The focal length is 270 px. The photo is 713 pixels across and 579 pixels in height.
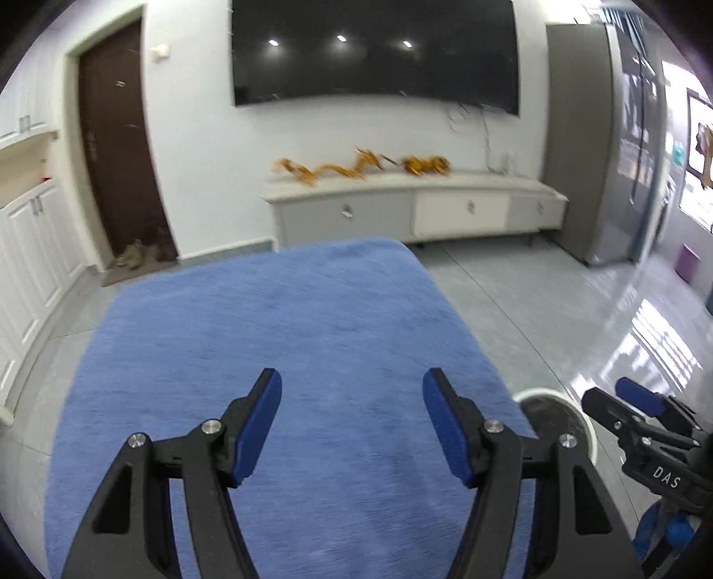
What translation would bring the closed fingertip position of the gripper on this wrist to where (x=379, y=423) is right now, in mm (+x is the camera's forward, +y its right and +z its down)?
(96, 24, 76)

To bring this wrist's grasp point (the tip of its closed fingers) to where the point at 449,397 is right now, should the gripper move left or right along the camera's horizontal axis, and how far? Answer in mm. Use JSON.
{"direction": "right", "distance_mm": 35}

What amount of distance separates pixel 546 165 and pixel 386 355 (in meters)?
2.04

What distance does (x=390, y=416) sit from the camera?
0.759 ft

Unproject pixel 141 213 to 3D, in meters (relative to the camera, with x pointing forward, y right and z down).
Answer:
(1.582, -1.640, -0.671)

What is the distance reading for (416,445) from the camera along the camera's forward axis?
20.6cm

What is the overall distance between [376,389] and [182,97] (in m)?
1.45

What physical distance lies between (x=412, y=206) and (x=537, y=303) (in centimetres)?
74.4

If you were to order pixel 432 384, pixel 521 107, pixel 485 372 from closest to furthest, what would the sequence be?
pixel 432 384, pixel 485 372, pixel 521 107

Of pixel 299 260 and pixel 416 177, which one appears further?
pixel 416 177

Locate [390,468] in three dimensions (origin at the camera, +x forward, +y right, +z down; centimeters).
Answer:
(19.2, 3.1, 13.8)

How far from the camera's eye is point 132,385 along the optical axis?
25.1cm

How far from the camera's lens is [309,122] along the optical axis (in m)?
1.09

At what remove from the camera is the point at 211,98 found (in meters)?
0.89

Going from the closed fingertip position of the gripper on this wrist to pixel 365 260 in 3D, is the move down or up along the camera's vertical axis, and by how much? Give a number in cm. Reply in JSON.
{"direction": "up", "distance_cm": 9.7}

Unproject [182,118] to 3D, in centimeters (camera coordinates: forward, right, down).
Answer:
(89.8, -81.2, -86.6)

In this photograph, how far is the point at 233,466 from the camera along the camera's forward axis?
0.201 feet

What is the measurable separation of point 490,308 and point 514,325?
13.0 centimetres

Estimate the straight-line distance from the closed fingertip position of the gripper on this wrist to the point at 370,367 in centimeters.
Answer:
15.1

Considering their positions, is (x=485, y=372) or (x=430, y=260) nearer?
(x=485, y=372)

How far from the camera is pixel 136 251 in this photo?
1.53 meters

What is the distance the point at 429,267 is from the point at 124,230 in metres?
2.30

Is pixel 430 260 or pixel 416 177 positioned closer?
pixel 416 177

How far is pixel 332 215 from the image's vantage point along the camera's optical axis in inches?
43.66

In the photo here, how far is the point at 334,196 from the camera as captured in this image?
3.468ft

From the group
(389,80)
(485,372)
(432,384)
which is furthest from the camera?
(389,80)

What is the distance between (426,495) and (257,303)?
31.2cm
